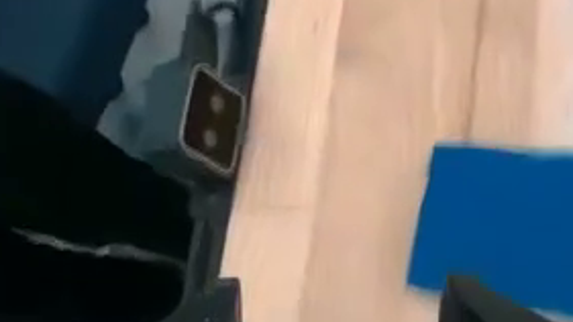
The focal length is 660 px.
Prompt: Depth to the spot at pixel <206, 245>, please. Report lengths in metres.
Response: Roughly 0.319 metres

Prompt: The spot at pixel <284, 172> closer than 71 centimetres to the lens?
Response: Yep

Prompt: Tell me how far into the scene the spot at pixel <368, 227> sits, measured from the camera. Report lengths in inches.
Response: Roughly 11.5 inches

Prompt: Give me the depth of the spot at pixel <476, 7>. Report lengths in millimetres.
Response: Roughly 307 millimetres

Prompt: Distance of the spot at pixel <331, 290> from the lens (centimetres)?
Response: Roughly 28.8 centimetres

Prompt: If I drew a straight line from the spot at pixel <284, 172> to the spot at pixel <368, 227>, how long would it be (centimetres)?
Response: Roughly 5.1 centimetres

